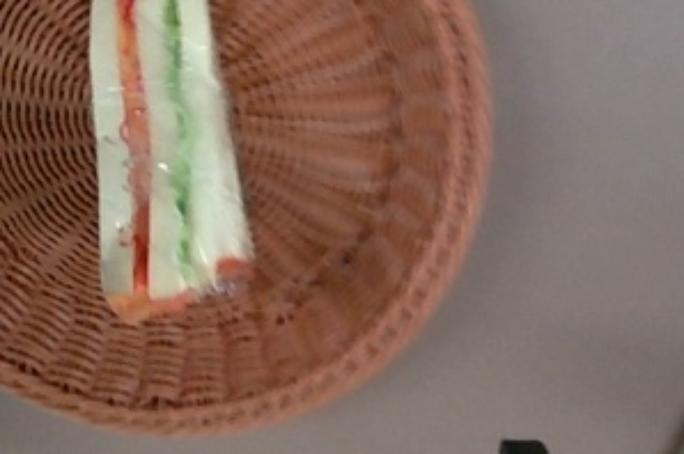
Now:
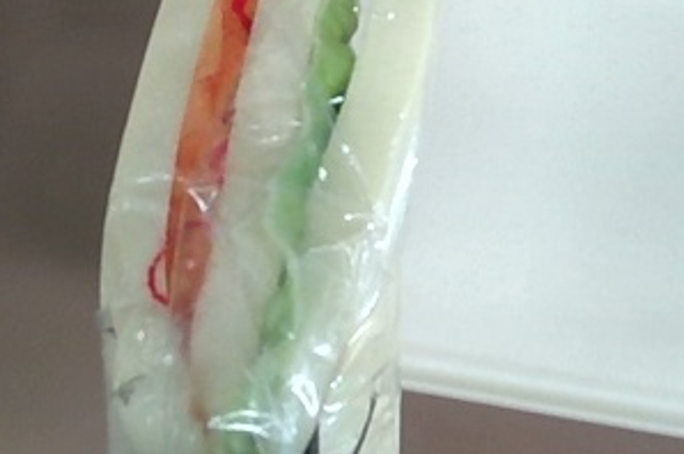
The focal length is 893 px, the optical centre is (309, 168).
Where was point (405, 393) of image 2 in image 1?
out of view
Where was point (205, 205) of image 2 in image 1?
out of view
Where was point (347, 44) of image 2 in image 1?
out of view
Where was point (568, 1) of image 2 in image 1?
out of view
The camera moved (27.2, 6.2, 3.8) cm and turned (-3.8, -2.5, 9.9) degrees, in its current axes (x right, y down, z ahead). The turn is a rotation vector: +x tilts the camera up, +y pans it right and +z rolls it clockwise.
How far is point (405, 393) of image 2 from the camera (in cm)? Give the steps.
Same point in image 1: out of view, so can't triangulate
Depth by eye: about 45.7 cm
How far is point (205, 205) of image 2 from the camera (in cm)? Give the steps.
Same point in image 1: out of view, so can't triangulate
Depth by eye: about 13.4 cm
